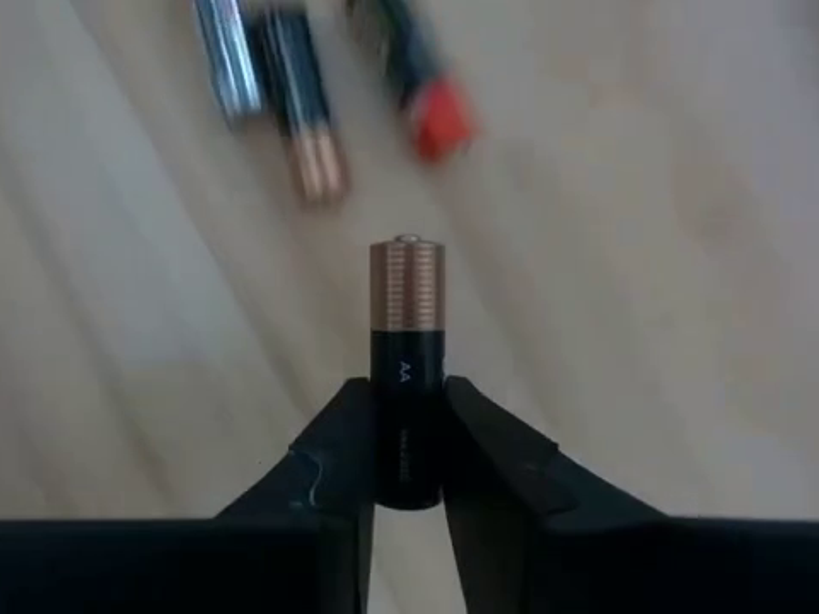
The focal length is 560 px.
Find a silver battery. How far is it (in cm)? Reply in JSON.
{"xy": [238, 79], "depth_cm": 13.2}
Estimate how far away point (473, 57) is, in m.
0.146
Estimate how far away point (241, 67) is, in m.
0.131
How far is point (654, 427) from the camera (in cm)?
14.8
